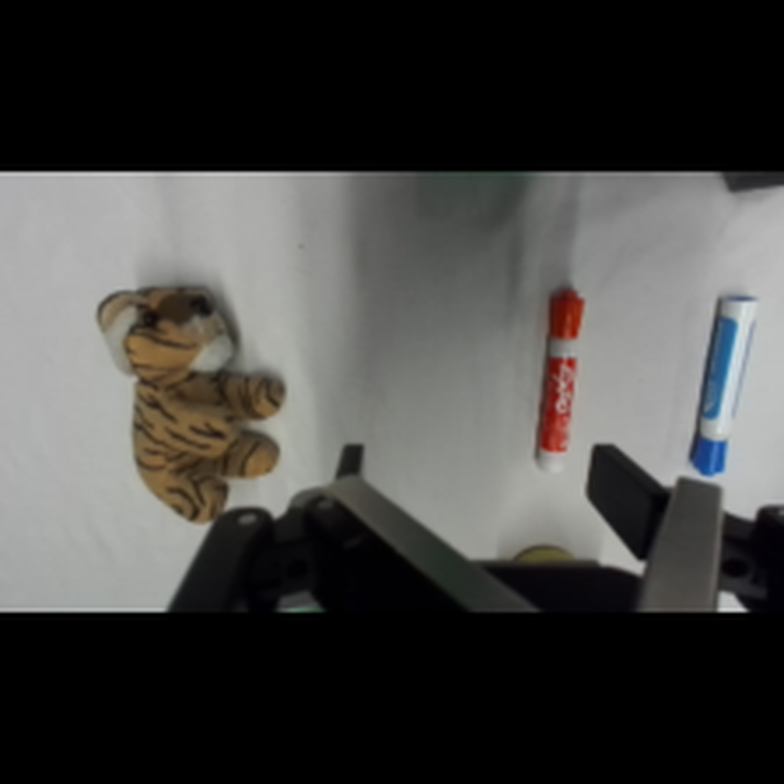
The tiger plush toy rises 0.073 meters from the table.
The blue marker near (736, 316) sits 0.276 meters from the camera.
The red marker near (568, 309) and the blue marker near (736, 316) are 0.112 meters apart.
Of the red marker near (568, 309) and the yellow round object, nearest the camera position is the red marker.
